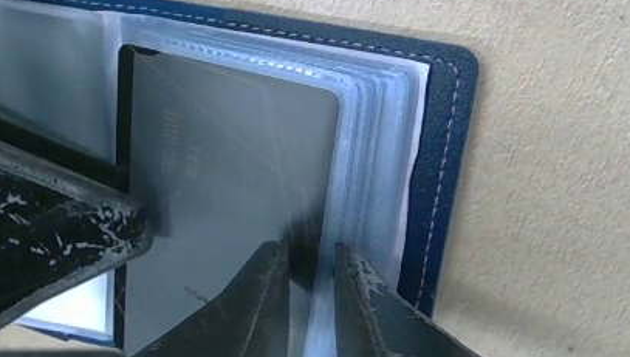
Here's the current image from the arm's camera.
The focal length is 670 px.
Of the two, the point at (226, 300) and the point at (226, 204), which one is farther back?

the point at (226, 204)

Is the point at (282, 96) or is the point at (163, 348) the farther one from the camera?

the point at (282, 96)

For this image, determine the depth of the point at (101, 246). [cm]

15.1 cm

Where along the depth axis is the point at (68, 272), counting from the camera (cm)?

14.8 cm

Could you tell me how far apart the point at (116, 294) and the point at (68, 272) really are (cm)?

3.2 cm

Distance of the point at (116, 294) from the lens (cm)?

17.9 cm

